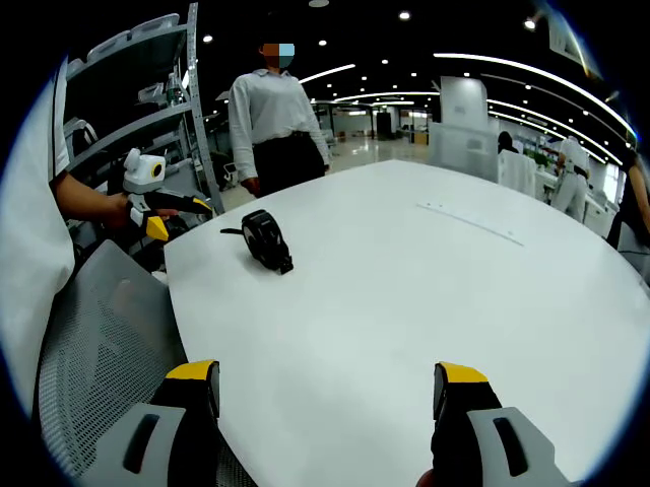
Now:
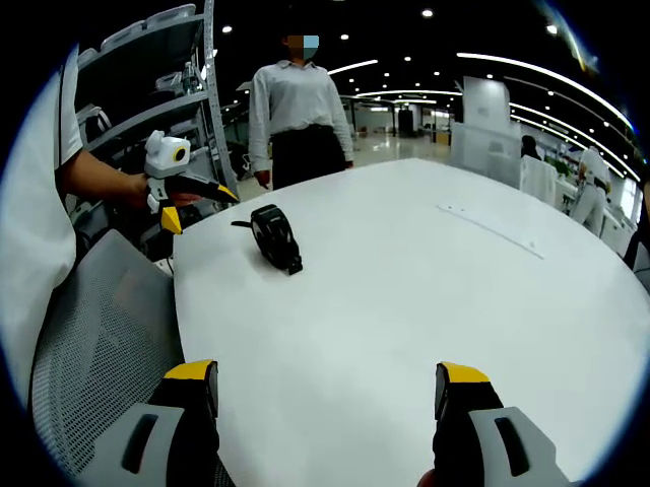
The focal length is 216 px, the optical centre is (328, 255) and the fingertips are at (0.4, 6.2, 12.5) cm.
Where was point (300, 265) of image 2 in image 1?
[290, 264]
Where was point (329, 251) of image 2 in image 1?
[318, 251]
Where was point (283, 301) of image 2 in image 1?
[277, 303]
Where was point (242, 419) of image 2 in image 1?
[242, 419]
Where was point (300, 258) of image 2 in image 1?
[290, 258]
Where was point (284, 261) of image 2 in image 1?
[276, 261]
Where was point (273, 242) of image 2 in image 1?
[265, 245]
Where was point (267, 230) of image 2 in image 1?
[259, 234]
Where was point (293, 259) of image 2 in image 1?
[283, 259]
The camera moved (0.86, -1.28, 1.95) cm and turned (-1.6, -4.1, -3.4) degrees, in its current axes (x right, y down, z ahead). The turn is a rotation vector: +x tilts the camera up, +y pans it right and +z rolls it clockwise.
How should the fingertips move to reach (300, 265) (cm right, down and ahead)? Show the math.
Same point in image 1: (290, 264)
Lens distortion: small
Corrected for the turn = (290, 264) rotated by (1.6, 4.1, 3.4) degrees = (305, 256)
Shift in y = 256 - 265 = -9 px, too small to triangulate
Estimated depth ≈ 33.3 cm
Right of the camera ≈ -4.5 cm
Down from the camera ≈ 1.5 cm
Offset = (right, down, depth) - fingertips = (-4.5, 1.5, 33.3) - (0.4, 6.2, 12.5) = (-4.9, -4.7, 20.8) cm
Between the fingers? no
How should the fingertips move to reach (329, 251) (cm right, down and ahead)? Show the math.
Same point in image 1: (318, 251)
Lens distortion: small
Corrected for the turn = (318, 251) rotated by (1.6, 4.1, 3.4) degrees = (334, 245)
Shift in y = 245 - 251 = -6 px, too small to triangulate
Estimated depth ≈ 36.5 cm
Right of the camera = (x - centre x) * depth / focal length = (329 - 328) * 36.5 / 216 = 0.2 cm
Down from the camera = (y - centre y) * depth / focal length = (251 - 255) * 36.5 / 216 = -0.7 cm
Offset = (right, down, depth) - fingertips = (0.2, -0.7, 36.5) - (0.4, 6.2, 12.5) = (-0.2, -6.9, 24.0) cm
Between the fingers? no
